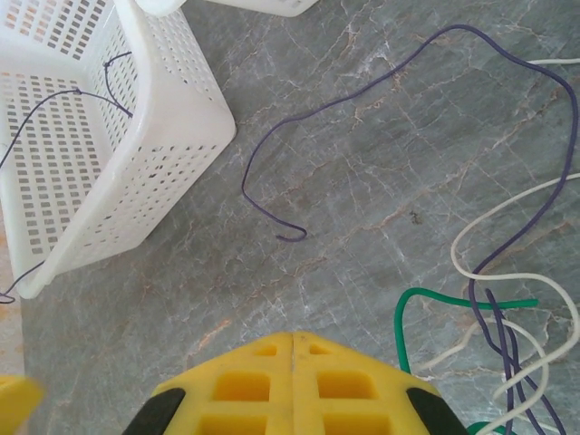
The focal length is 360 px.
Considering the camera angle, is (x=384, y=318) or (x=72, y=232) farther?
(x=72, y=232)

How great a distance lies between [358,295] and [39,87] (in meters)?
0.46

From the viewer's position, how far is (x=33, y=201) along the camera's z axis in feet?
1.16

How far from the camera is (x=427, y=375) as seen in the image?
7.66 inches

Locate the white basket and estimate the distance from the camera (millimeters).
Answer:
(176, 109), 214 millimeters

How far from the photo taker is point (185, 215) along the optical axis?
1.103ft

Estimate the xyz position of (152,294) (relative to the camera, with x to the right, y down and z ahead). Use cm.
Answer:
(-14.7, 8.4, 36.8)

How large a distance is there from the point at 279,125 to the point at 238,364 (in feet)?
0.71

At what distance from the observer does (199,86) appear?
0.25m

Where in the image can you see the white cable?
[453, 252]

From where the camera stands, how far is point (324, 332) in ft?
0.78

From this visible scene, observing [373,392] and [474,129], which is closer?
[373,392]

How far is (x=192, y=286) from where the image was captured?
327 millimetres

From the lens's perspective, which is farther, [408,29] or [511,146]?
[408,29]

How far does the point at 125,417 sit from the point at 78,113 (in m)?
0.37

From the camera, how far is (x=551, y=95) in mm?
163

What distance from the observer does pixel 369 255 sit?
8.58 inches

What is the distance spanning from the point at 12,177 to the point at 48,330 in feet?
1.03

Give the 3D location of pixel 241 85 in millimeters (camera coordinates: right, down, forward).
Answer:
(-43, -107, 292)
